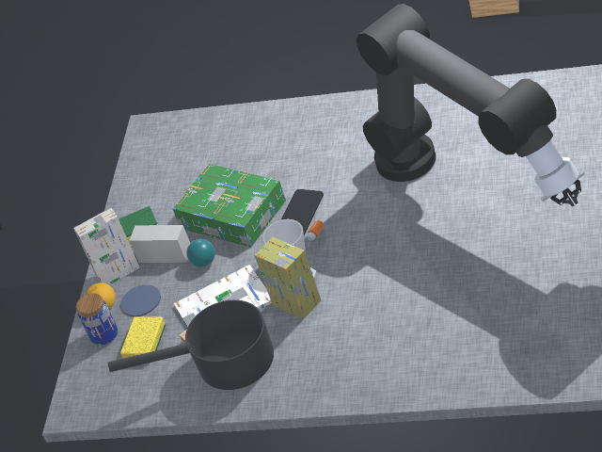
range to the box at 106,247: 3.66 meters
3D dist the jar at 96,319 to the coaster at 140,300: 0.16 meters
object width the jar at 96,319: 0.06 meters
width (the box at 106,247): 0.09 meters
